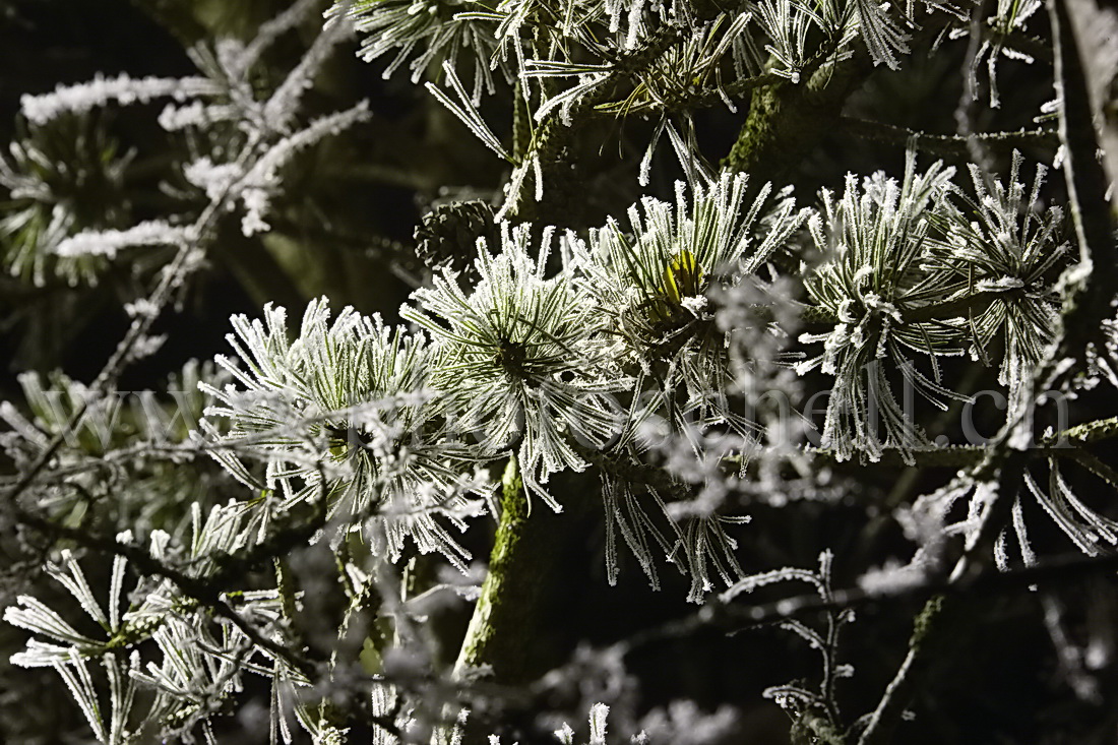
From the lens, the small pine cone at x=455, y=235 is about 47.3 centimetres away.
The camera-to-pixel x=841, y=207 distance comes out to 43.9 centimetres.
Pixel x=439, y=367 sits 44.6 centimetres from the camera.
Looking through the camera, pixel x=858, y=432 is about 43.2 centimetres away.
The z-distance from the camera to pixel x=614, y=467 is 45.8 centimetres.
